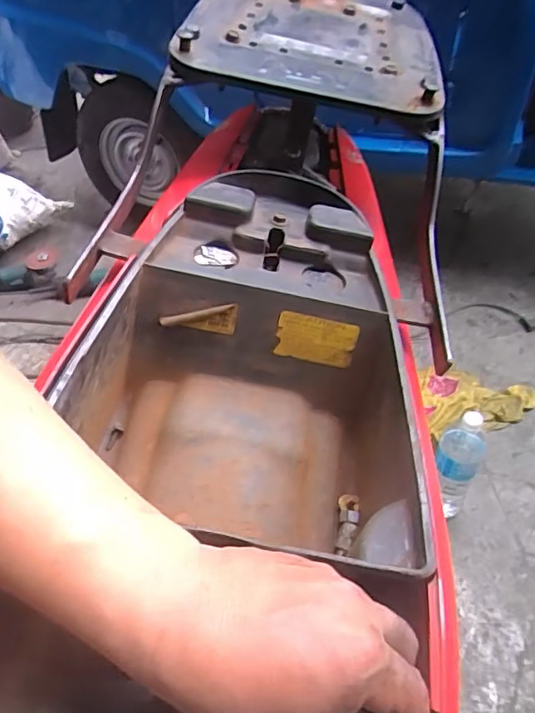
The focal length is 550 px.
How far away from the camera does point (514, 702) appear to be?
2.706 feet

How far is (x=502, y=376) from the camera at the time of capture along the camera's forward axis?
1.32 meters

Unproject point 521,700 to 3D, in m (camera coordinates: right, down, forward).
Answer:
(0.379, 0.514, 0.827)

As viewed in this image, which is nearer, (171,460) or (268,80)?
(171,460)

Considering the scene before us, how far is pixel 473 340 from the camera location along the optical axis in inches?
55.58

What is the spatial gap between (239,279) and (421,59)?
285 mm

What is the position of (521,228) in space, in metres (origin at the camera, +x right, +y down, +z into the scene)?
(0.814, -0.409, 1.775)

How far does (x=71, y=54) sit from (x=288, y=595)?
1.72 meters

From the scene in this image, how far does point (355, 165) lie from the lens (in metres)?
0.54

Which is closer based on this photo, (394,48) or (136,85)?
(394,48)

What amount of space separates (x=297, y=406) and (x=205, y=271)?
120 mm

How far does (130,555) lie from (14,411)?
74 mm

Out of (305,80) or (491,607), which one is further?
(491,607)

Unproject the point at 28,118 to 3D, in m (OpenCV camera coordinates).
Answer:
(-1.061, -1.057, 2.458)

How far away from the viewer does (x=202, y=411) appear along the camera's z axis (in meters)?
0.39

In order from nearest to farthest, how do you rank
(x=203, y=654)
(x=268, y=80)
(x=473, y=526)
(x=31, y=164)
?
(x=203, y=654) < (x=268, y=80) < (x=473, y=526) < (x=31, y=164)

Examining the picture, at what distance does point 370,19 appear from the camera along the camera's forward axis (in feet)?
1.74

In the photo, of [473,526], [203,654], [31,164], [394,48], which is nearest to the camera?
[203,654]

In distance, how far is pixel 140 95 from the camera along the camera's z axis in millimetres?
1510

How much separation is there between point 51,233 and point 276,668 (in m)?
1.80

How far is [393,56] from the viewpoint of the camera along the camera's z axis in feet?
1.63

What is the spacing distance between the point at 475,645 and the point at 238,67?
35.10 inches

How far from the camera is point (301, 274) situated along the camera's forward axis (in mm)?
426
